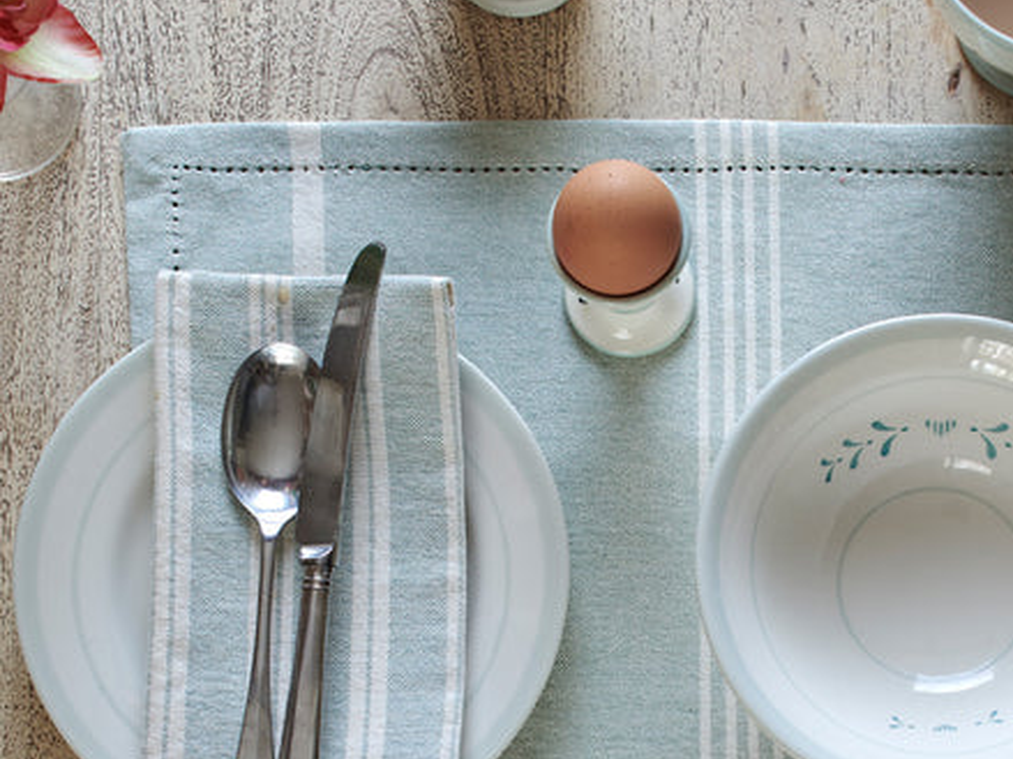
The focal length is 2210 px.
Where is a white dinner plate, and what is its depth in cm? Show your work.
Pixel: (116, 570)
Edges: (14, 575), (568, 570)
Span in the image = sqrt((568 - 14)^2 + (575 - 570)^2) = 554 px
True span ≈ 20.3 cm
Depth = focal length * true span / span in the image = 2210 * 20.3 / 554 = 81.0 cm
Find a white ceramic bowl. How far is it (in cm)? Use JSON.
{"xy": [942, 557], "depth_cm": 81.2}
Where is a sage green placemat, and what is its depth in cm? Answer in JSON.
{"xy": [642, 700], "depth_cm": 83.9}
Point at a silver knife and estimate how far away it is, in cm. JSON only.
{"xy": [324, 531], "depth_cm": 80.4}
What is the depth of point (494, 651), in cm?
80.9
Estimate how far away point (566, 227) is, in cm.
77.1
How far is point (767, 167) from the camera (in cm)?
85.4
